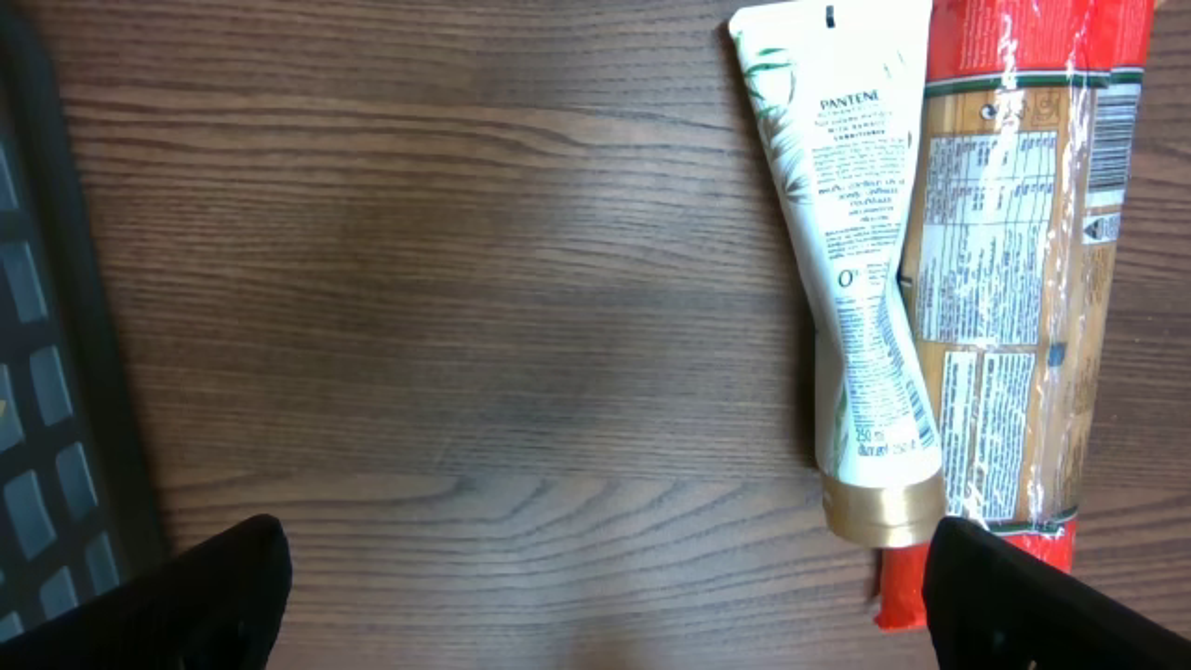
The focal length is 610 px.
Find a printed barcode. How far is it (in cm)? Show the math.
Pixel: (1113, 121)
Endpoints: (1105, 190), (1119, 87)
Size in the image = √((1119 - 1105)² + (190 - 87)²) = 104 px
Real size ≈ 3.7 cm
Depth = focal length · real size / size in the image = 610 · 3.7 / 104 = 21.7 cm
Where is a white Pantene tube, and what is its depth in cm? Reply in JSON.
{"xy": [832, 54], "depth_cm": 22.1}
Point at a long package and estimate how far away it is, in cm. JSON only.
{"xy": [1035, 62], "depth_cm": 21.8}
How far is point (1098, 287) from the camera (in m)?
0.236
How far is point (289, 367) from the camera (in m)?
0.264
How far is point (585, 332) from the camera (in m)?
0.265
